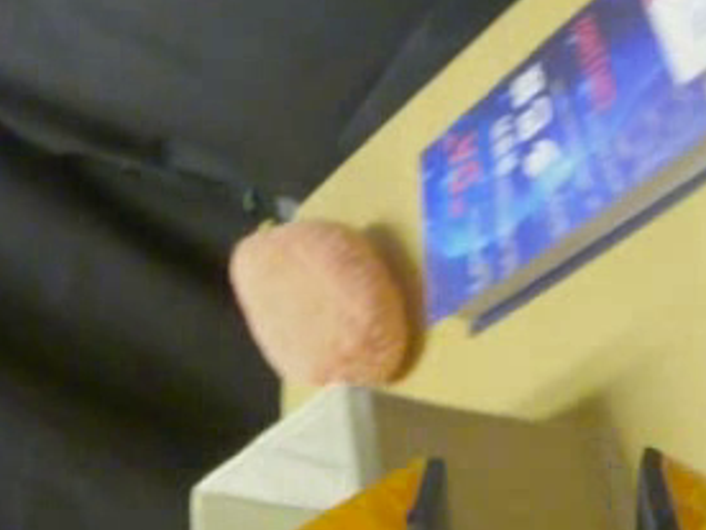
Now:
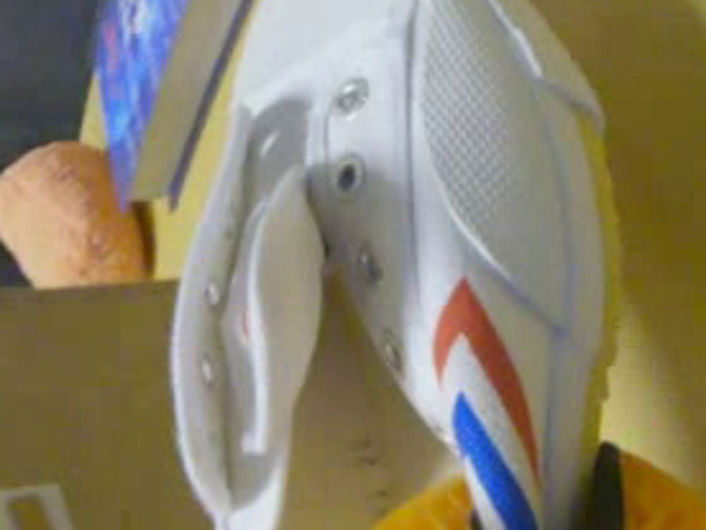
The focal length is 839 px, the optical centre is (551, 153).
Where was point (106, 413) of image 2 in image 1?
out of view
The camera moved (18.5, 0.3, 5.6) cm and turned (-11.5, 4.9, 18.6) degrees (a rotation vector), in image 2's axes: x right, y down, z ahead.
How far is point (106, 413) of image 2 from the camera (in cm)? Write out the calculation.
Match in image 1: out of view, so can't triangulate
Estimated depth ~ 29.8 cm
